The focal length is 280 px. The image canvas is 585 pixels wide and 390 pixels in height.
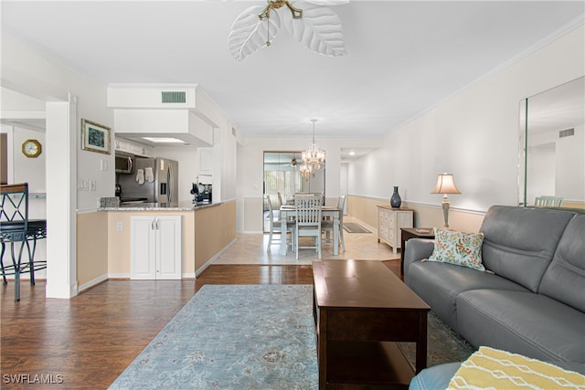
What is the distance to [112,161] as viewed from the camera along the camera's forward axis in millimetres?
3545

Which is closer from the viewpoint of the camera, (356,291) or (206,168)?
(356,291)

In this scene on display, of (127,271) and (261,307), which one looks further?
(127,271)

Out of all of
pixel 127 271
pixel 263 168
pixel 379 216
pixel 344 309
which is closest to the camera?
pixel 344 309

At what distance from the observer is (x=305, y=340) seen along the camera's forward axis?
2.02 meters

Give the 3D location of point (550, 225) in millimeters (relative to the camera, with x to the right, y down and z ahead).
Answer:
(1844, 215, 1974)

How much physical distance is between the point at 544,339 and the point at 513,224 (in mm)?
1212

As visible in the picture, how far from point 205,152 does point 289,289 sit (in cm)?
302

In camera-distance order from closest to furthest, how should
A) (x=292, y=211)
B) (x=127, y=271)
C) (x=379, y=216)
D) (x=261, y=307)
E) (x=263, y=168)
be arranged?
(x=261, y=307) → (x=127, y=271) → (x=292, y=211) → (x=379, y=216) → (x=263, y=168)

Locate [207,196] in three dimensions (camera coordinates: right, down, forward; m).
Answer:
(-1.49, 0.03, 4.81)

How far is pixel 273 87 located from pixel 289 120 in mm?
1690

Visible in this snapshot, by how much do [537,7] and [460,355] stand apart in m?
2.49

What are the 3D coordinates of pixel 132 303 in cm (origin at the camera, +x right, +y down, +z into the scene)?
(-157, 106, 271)

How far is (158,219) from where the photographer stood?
3.43 m

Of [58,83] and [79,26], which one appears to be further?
[58,83]

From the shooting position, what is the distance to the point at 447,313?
2.02 meters

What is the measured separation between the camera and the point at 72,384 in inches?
62.4

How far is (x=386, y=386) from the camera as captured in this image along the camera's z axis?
143 centimetres

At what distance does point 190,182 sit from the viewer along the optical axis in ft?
19.9

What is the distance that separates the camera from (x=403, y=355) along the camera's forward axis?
1672 millimetres

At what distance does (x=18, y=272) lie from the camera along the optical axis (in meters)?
2.79

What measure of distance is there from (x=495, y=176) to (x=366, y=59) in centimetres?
191

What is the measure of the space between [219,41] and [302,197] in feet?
8.70
